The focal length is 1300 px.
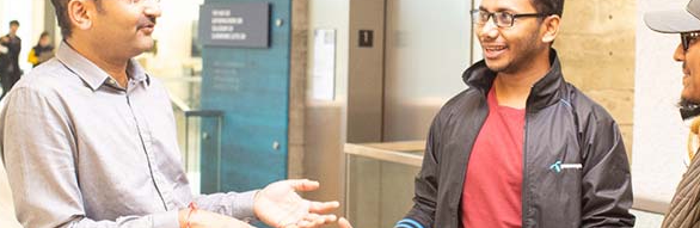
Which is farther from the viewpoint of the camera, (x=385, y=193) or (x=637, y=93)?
(x=385, y=193)

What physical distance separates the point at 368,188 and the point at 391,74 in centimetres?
176

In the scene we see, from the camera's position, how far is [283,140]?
8280mm

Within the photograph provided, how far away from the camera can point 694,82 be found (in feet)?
8.22

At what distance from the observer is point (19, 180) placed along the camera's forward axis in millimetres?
2813

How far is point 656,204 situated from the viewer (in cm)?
387

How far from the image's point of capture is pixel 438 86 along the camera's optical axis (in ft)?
23.7

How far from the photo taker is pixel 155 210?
2.93 meters

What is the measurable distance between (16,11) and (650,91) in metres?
17.2

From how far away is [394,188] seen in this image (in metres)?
5.93

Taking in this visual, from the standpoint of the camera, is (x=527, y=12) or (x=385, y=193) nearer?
(x=527, y=12)

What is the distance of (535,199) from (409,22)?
171 inches

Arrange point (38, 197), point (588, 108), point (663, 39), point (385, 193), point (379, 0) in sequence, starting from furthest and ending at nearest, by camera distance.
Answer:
point (379, 0) > point (385, 193) > point (663, 39) > point (588, 108) > point (38, 197)

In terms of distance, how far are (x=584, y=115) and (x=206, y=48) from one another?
20.3ft

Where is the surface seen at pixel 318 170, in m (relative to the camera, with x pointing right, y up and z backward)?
(-0.20, -0.35, -8.20)

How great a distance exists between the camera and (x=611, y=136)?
3.28 m

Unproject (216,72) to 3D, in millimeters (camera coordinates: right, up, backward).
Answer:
(-928, 292, -9104)

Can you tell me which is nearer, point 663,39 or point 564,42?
point 663,39

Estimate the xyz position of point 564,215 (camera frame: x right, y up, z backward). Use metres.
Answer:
(0.53, -0.25, -3.20)

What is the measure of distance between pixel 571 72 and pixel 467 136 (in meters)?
3.15

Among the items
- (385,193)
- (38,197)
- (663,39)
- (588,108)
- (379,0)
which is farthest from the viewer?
(379,0)

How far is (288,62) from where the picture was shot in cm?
825

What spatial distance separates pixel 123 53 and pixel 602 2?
400cm
